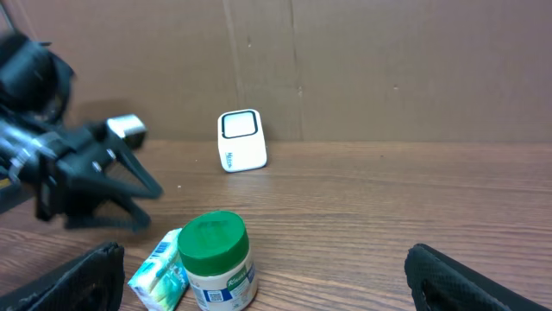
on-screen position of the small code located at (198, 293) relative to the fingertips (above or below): below
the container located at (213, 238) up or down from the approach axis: down
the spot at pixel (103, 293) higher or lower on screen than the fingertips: lower
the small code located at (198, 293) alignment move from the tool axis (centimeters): 7 to the left, 16 down
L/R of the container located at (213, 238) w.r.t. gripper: left
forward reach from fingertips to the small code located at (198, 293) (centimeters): 11
